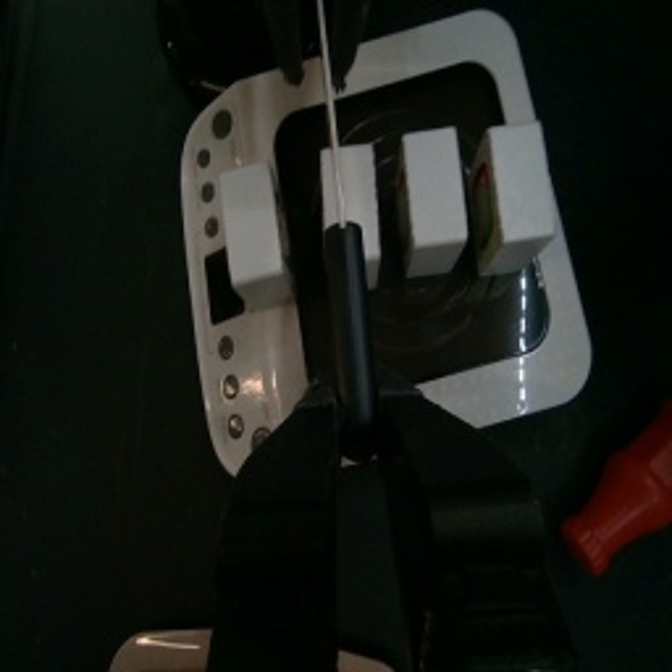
Prompt: Any idea how far pixel x=355, y=626 is from pixel x=35, y=308 in millimeters? Digits only.
Response: 220

Prompt: quick check: pixel x=355, y=626 or pixel x=269, y=489 closer to cam?
Response: pixel x=269, y=489

Prompt: Tell me which of pixel x=570, y=279 and pixel x=421, y=187 sits nearer to the lens.
Response: pixel x=421, y=187

Prompt: Identify whichever of pixel x=35, y=308 and pixel x=434, y=542 lies farther from the camera.
Response: pixel x=35, y=308

Prompt: I need the actual distance from pixel x=421, y=187 to pixel x=434, y=542, not the on-screen one. Use millimeters. Digits only.
Response: 112

Prompt: Estimate how far from the lens pixel x=534, y=450 is. Use millimeters. Digits only.
Response: 207

